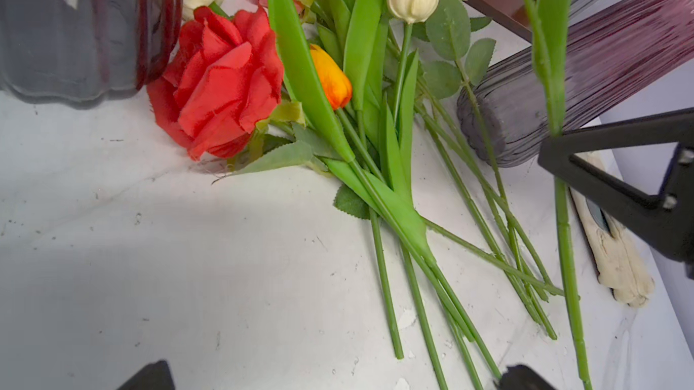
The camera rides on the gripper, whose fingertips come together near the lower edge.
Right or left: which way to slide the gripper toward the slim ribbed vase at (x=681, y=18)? Right.
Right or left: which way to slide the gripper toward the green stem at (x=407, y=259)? Right.
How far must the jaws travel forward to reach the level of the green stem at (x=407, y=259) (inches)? Roughly 5.7 inches.
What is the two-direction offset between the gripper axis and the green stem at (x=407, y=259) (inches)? It's 2.0 inches right and 2.8 inches down.
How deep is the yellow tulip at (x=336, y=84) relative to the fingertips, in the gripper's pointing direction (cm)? 16.4 centimetres along the approach axis.
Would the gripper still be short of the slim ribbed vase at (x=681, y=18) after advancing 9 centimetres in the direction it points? Yes.
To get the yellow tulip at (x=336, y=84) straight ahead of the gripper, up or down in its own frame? The gripper should go up.
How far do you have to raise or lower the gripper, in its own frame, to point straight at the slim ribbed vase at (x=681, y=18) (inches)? Go 3.2 inches up.
